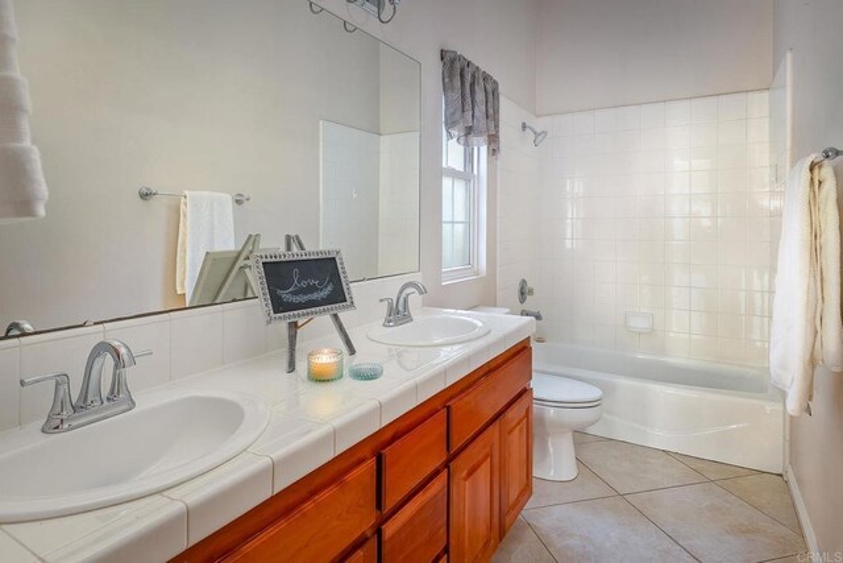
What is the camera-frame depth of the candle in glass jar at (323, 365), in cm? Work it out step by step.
Opposite edges: (307, 365), (344, 365)
Physical span across the line of sight ≈ 8.9 cm
Apparent span = 344 − 307 = 37 px
Focal length ≈ 500 px
Distance = focal length × physical span / apparent span = 500 × 8.9 / 37 = 120.3 cm
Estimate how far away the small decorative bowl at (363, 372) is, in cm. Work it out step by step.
Opposite edges: (348, 371), (383, 371)
Physical span across the line of sight ≈ 8.6 cm
Apparent span = 383 − 348 = 35 px
Distance = focal length × physical span / apparent span = 500 × 8.6 / 35 = 122.9 cm
